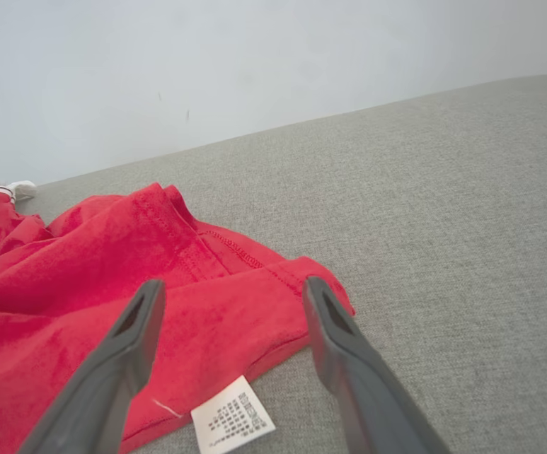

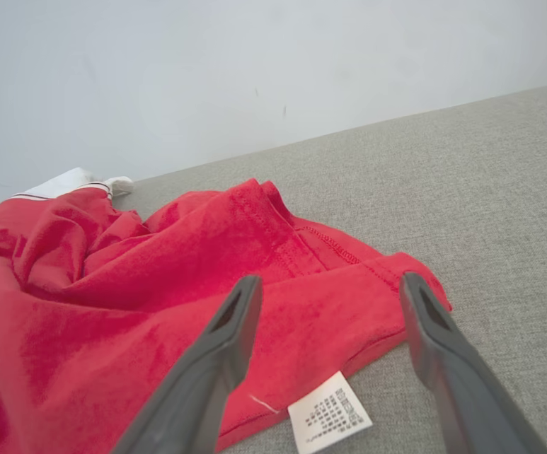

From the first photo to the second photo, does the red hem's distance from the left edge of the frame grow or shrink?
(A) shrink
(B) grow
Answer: B
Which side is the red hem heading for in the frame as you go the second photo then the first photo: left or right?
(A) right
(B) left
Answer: B
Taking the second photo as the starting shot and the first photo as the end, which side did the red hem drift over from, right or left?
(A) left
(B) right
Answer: B
